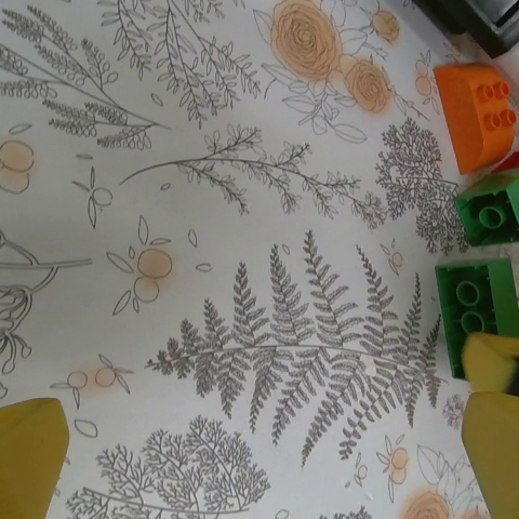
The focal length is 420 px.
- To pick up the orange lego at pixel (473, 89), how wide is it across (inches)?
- My estimate is 1.5in.
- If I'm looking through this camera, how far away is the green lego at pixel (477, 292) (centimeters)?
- About 21.3cm from the camera.
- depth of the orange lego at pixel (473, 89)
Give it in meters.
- Its depth is about 0.228m.
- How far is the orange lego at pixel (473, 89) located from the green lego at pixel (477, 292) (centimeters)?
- My estimate is 11.1cm.
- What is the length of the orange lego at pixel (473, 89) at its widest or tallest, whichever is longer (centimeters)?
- 5.8cm end to end.
